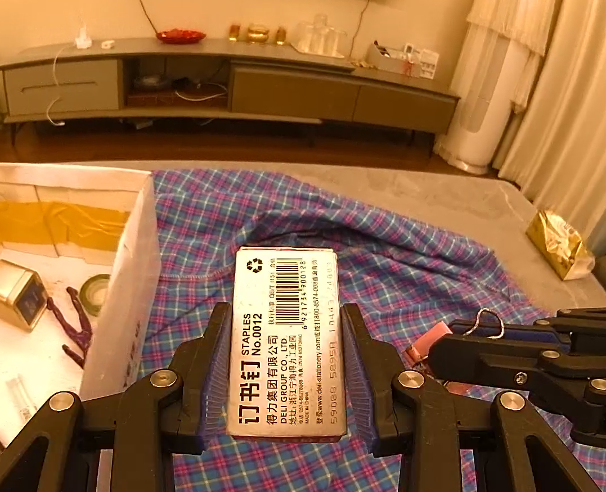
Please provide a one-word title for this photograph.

Gripping

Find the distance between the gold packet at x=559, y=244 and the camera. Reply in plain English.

I'd estimate 0.483 m.

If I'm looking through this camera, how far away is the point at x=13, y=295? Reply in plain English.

The point at x=13, y=295 sits about 0.222 m away.

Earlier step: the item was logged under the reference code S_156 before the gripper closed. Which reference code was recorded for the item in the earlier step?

S_156

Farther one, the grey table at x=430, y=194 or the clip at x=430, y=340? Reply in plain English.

The grey table is the more distant one.

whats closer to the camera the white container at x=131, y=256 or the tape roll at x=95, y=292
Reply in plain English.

The white container is in front.

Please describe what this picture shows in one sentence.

A black gripper holds a labelled box of staples above a plaid cloth, with an open white box to the left, another black gripper to the right and a long low cabinet in the background.

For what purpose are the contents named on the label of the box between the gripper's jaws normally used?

Fastening sheets of paper together

